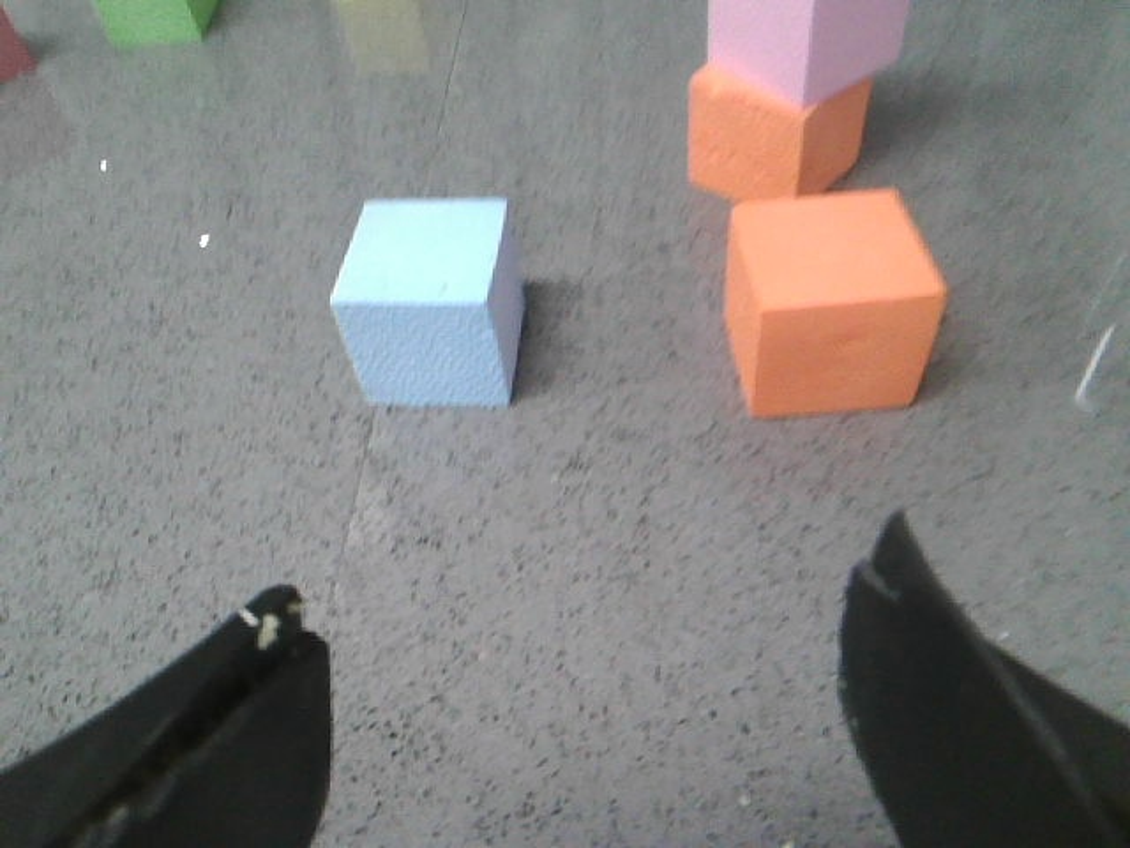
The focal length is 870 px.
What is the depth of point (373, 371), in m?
0.347
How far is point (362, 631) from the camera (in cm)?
29.6
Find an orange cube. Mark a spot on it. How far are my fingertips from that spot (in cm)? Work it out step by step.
Where the fingertips would meet: at (581, 642), depth ≈ 11.7 cm
Orange cube: at (834, 278), depth ≈ 30.2 cm
Ahead = object depth - fingertip depth = 30.2 - 11.7 = 18.5 cm
Right of the fingertips ≈ 9.2 cm
Down from the fingertips ≈ -7.5 cm
Distance = √(ahead² + right² + down²) = √(18.5² + 9.2² + (-7.5)²) = 22.0 cm
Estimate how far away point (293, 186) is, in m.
0.471
